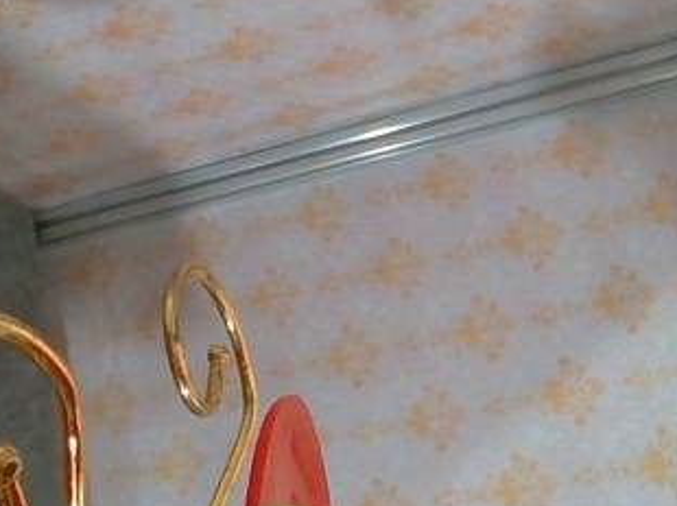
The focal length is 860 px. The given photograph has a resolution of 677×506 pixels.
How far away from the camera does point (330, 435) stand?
2.645 feet

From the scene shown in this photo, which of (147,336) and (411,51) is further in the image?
(147,336)

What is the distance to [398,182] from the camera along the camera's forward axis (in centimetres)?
84.0

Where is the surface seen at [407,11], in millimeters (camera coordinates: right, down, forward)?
(51, -182, 651)

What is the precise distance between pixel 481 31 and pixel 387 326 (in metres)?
0.280

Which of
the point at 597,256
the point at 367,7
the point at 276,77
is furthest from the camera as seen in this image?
the point at 597,256

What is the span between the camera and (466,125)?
0.819 m

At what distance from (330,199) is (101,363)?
0.287 m

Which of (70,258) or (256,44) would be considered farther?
(70,258)

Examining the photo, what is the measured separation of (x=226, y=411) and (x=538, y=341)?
11.73 inches

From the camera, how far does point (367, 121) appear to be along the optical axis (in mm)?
825

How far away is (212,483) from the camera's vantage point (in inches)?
32.16

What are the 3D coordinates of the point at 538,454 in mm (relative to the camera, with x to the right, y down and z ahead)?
(172, 175, 768)

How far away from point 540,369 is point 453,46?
0.293 m

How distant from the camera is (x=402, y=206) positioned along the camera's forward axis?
0.835 m

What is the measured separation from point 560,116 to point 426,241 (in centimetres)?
16.9

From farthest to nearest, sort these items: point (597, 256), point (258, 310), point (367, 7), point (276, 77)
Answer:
point (258, 310), point (597, 256), point (276, 77), point (367, 7)

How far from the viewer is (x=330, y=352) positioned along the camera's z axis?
2.698 ft

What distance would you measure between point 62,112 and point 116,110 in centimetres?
4.5

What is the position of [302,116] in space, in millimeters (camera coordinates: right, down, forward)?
(-34, -126, 791)

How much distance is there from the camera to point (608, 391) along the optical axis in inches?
30.22

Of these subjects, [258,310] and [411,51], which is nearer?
[411,51]

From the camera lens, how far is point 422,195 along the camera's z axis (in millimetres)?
833
